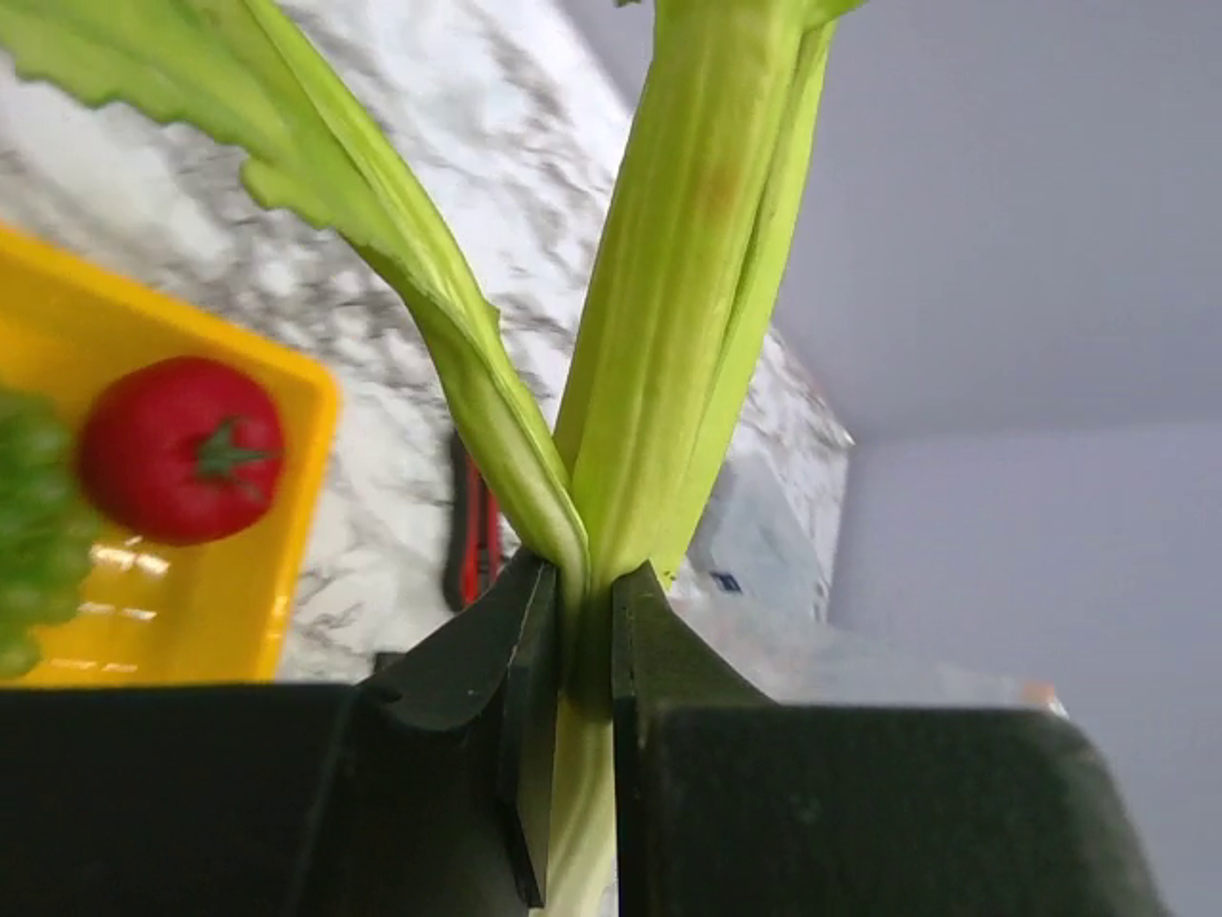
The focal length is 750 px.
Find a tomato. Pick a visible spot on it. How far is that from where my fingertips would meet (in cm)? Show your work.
Where the fingertips would meet: at (584, 562), depth ≈ 14.9 cm
Tomato: at (180, 453), depth ≈ 29.5 cm
Ahead = object depth - fingertip depth = 29.5 - 14.9 = 14.6 cm
Right of the fingertips ≈ -16.7 cm
Down from the fingertips ≈ -2.4 cm
Straight-line distance = √(ahead² + right² + down²) = √(14.6² + (-16.7)² + (-2.4)²) = 22.3 cm
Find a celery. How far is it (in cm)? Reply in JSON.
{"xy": [608, 497], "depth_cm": 12.1}
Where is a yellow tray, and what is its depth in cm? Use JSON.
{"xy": [176, 616], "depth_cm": 34.5}
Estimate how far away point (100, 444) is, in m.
0.286
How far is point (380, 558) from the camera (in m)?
0.446
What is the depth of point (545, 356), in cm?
57.1
